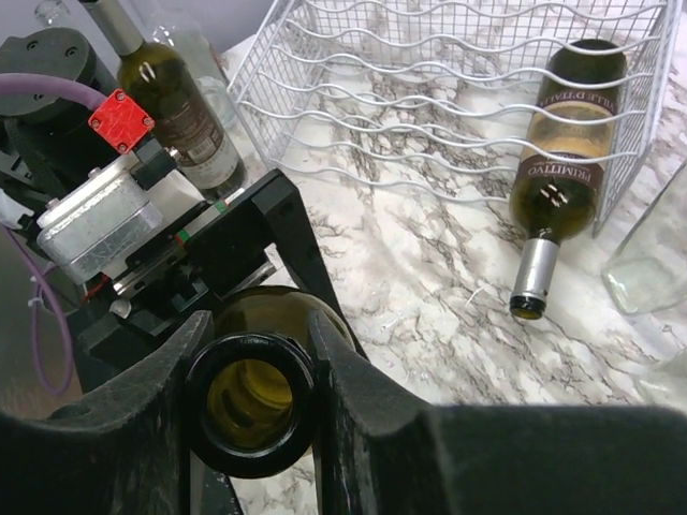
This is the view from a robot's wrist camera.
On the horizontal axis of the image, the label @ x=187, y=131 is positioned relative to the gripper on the left.
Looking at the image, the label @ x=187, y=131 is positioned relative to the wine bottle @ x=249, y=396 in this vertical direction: up.
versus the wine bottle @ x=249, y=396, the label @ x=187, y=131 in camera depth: farther
